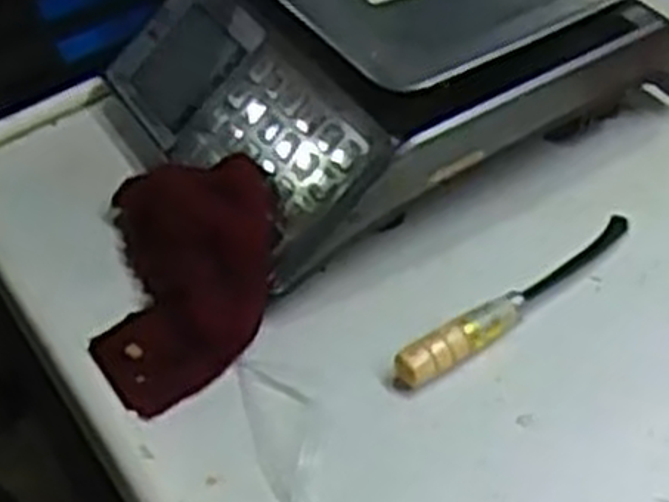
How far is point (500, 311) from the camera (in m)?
0.735
